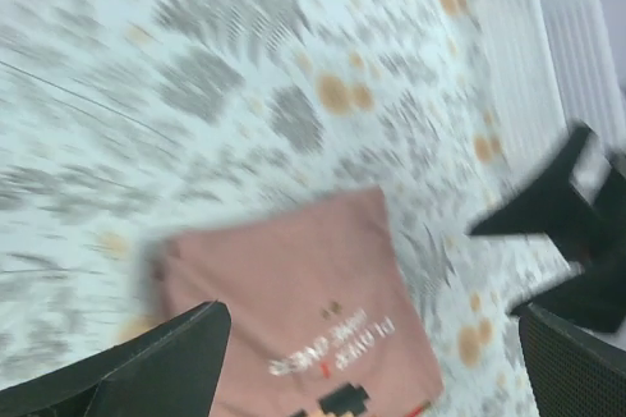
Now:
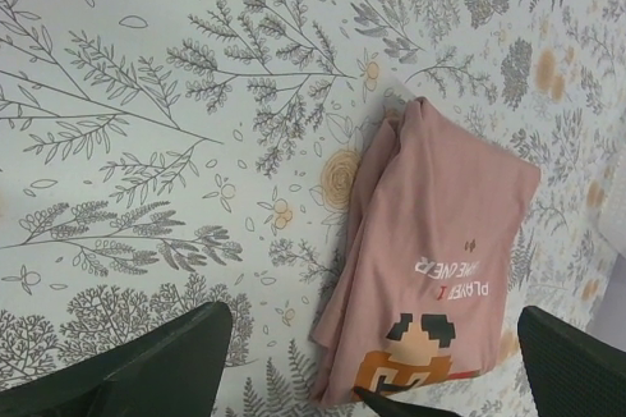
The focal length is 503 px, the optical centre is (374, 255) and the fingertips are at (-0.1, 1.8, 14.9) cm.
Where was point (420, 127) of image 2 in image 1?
[180, 269]
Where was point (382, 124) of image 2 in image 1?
[150, 281]
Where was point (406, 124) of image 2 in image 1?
[166, 271]
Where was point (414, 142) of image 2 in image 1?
[182, 286]
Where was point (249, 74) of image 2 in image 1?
out of view
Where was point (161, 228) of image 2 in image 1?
out of view
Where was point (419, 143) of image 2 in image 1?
[188, 283]
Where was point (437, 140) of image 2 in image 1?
[212, 262]
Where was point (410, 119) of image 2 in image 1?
[167, 268]
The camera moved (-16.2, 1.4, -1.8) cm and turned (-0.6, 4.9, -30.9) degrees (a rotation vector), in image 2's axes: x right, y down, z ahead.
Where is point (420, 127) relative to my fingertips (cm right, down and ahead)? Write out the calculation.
Match in image 1: (180, 269)
Lens distortion: small
Corrected for the turn = (180, 269) rotated by (0.6, -4.9, 30.9) degrees = (153, 147)
Shift in x = 153 - 420 = -267 px
Pixels from centre = 153 - 374 = -221 px
Depth = (focal length × move right - pixels from centre × move ahead) / shift = (503 × (-16.2) - (-221) × (-1.8)) / (-267) = (-8148.6 - 397.8) / (-267) = -8546.4 / (-267) = 32.0 cm
Right of the camera = (x - centre x) × depth / focal length = (420 - 374) × 32.0 / 503 = 2.9 cm
Down from the camera = (y - centre y) × depth / focal length = (127 - 255) × 32.0 / 503 = -8.1 cm
Offset = (right, down, depth) - fingertips = (2.9, -8.1, 32.0) - (-0.1, 1.8, 14.9) = (3.0, -9.9, 17.1) cm
Between the fingers? no
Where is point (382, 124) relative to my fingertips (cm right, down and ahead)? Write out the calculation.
Match in image 1: (150, 281)
Lens distortion: small
Corrected for the turn = (150, 281) rotated by (0.6, -4.9, 30.9) degrees = (119, 141)
Shift in x = 119 - 382 = -263 px
Pixels from centre = 119 - 374 = -255 px
Depth = (focal length × move right - pixels from centre × move ahead) / shift = (503 × (-16.2) - (-255) × (-1.8)) / (-263) = (-8148.6 - 459) / (-263) = -8607.6 / (-263) = 32.7 cm
Right of the camera = (x - centre x) × depth / focal length = (382 - 374) × 32.7 / 503 = 0.5 cm
Down from the camera = (y - centre y) × depth / focal length = (124 - 255) × 32.7 / 503 = -8.5 cm
Offset = (right, down, depth) - fingertips = (0.5, -8.5, 32.7) - (-0.1, 1.8, 14.9) = (0.6, -10.3, 17.8) cm
Between the fingers? no
